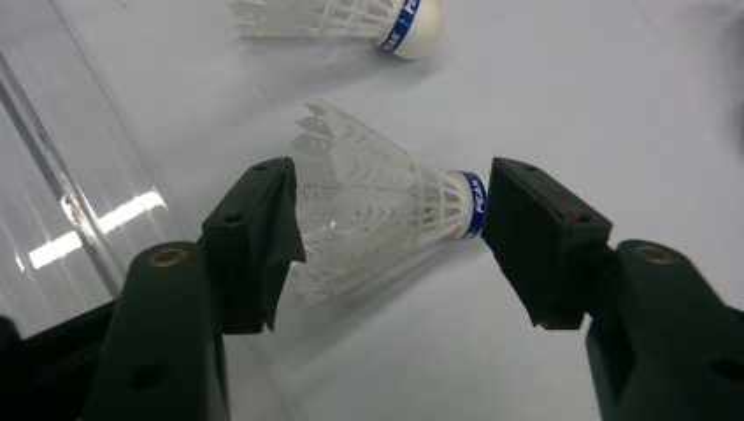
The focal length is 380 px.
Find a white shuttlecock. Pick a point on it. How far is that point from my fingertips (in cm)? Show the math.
Where the fingertips would meet: at (389, 194), depth ≈ 10.8 cm
White shuttlecock: at (400, 21), depth ≈ 14.5 cm
Ahead = object depth - fingertip depth = 14.5 - 10.8 = 3.7 cm
Right of the fingertips ≈ 0.6 cm
Down from the fingertips ≈ -6.8 cm
Distance = √(ahead² + right² + down²) = √(3.7² + 0.6² + (-6.8)²) = 7.8 cm
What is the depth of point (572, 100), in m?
0.176
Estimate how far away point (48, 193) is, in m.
0.141
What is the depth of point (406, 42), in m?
0.151
